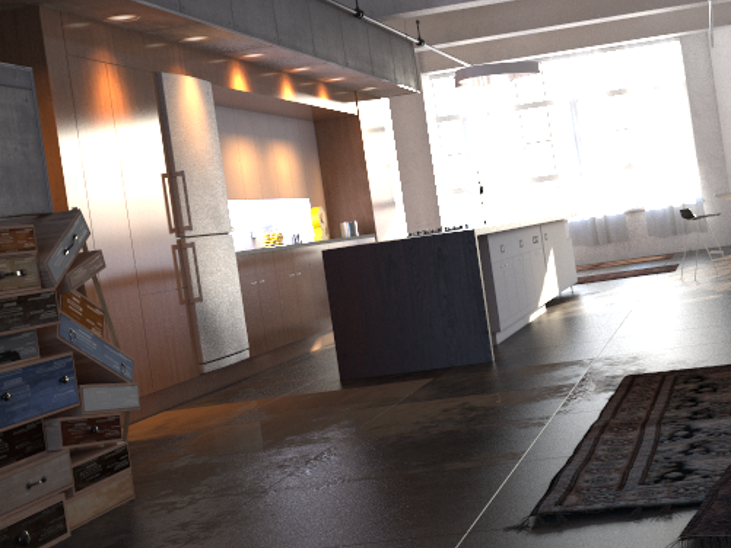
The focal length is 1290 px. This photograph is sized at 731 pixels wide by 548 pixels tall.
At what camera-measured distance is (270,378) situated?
415 inches

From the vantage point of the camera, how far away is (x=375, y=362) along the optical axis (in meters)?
9.46

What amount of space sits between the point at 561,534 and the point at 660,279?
12006 millimetres

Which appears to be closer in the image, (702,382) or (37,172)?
(702,382)

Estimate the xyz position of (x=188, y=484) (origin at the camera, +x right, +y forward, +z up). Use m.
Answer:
(-0.79, 6.08, -0.96)

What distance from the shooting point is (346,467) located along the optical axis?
5.85 meters

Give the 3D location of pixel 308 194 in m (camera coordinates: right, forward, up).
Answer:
(-0.62, 14.71, 0.90)

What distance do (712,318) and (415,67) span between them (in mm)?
7095

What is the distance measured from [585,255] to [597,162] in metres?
1.67

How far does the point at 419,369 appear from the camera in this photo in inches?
369

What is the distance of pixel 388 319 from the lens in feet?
30.9

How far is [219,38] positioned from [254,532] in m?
6.24

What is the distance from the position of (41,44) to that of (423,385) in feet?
10.5

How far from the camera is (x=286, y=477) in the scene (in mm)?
5848

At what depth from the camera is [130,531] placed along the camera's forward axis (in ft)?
17.1

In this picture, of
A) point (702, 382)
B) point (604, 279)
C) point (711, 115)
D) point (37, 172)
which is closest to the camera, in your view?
point (702, 382)

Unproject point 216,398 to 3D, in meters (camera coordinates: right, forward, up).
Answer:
(-1.06, 9.63, -0.90)

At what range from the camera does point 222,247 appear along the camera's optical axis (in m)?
10.5

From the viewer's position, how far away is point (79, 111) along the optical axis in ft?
28.4

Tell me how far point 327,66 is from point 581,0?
5509 millimetres

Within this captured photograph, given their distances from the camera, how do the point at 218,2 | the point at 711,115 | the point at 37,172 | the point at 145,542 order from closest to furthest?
the point at 145,542 < the point at 37,172 < the point at 218,2 < the point at 711,115

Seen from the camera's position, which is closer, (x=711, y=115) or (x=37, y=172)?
(x=37, y=172)

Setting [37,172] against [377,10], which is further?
[377,10]
